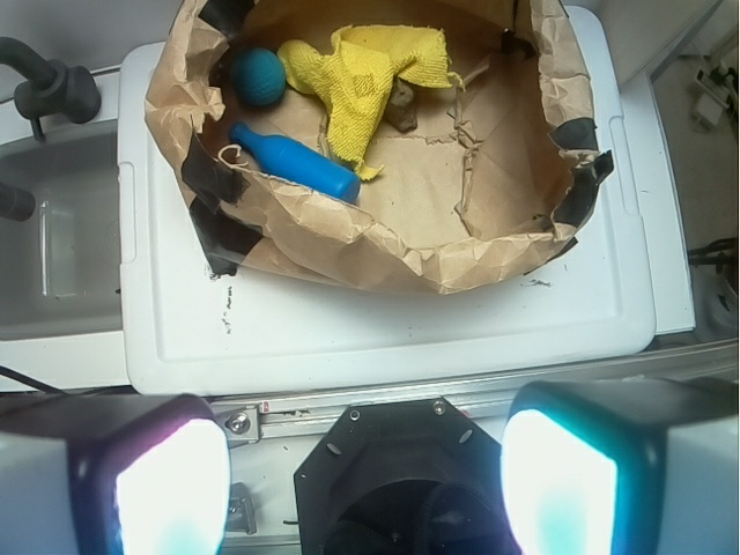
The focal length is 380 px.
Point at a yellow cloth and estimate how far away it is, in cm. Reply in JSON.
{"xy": [364, 74], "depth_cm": 26.0}
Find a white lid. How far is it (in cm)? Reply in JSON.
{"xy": [382, 325], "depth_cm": 28.7}
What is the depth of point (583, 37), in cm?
29.9
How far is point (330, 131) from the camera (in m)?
0.269
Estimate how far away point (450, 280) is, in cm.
18.5
